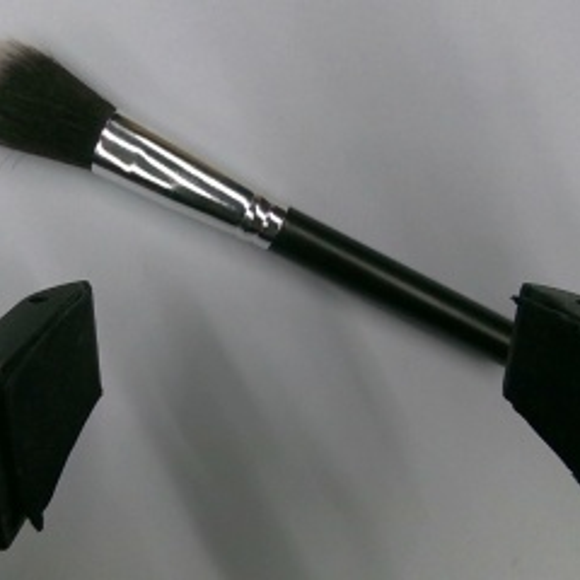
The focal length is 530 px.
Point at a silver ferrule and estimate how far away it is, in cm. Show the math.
Location: (136, 158)
Edge pixels: (100, 141), (280, 230)
Span in pixels = sqrt((280 - 100)**2 + (230 - 141)**2) = 201 px
Physical span ~ 4.6 cm
Distance = focal length * physical span / span in pixels = 530 * 4.6 / 201 = 12.1 cm
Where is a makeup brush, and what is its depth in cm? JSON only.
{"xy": [27, 105], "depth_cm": 11.4}
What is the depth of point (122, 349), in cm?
13.4
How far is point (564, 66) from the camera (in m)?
0.14
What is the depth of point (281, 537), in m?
0.14
